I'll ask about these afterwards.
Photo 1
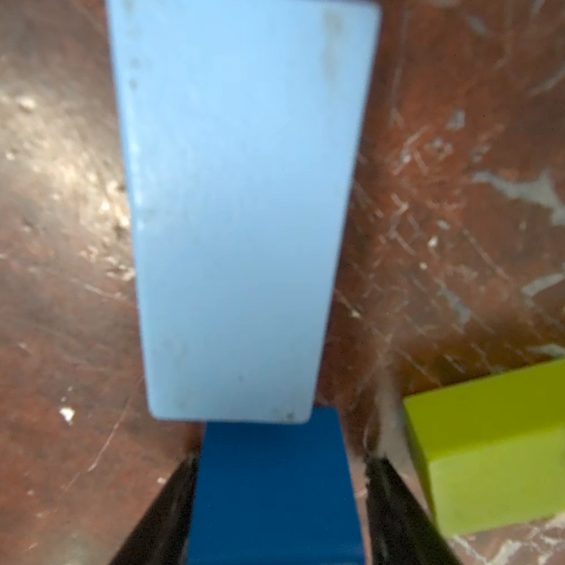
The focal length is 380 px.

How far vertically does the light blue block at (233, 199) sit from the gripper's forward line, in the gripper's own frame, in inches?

up 2.8

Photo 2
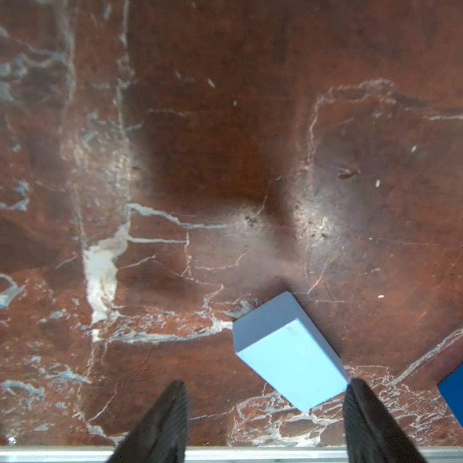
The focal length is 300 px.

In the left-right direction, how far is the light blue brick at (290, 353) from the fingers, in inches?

right 0.4

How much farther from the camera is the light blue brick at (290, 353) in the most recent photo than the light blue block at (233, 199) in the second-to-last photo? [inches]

2.9

